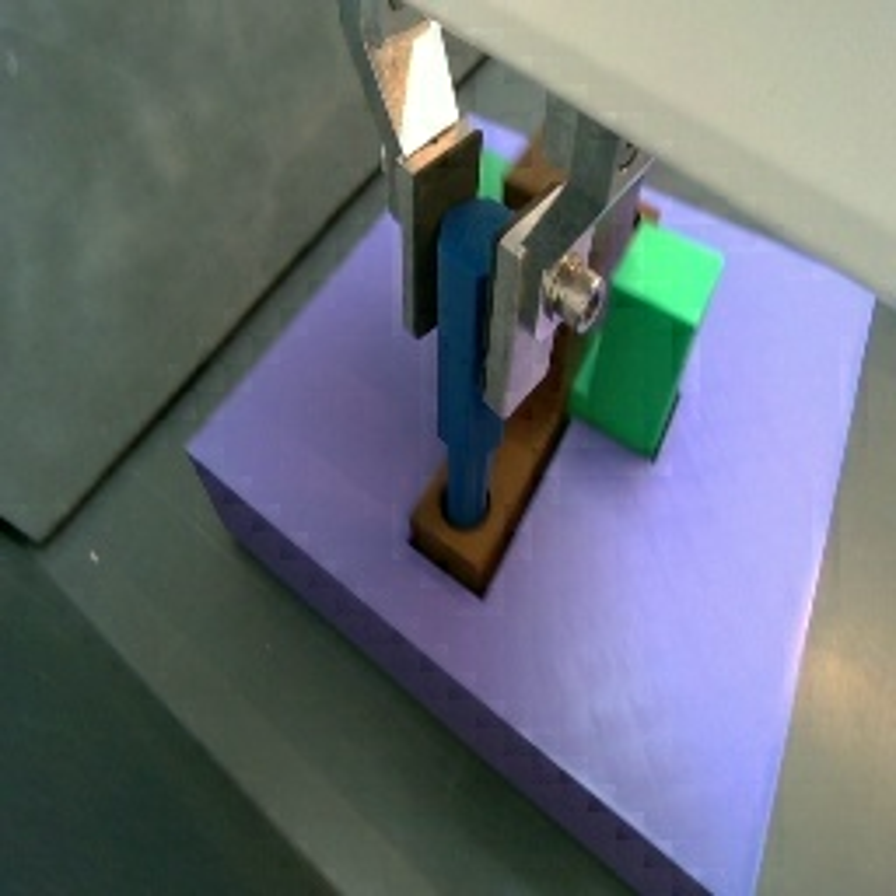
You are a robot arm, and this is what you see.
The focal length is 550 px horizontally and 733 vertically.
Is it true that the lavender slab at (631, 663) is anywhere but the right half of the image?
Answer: No
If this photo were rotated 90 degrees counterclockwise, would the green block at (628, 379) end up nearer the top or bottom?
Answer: Top
